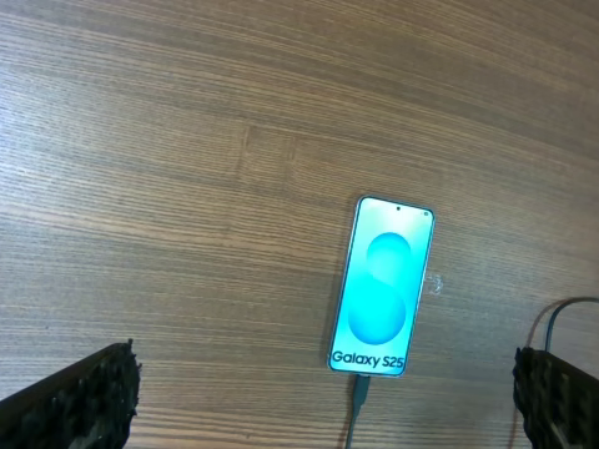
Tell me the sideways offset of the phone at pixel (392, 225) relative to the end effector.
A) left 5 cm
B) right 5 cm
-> B
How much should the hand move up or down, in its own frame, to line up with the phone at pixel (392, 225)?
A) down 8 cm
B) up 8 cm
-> A
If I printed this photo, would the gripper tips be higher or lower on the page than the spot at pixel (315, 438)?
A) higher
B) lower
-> A
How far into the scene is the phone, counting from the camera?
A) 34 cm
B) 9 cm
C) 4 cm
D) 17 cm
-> A
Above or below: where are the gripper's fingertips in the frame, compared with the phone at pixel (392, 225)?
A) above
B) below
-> B
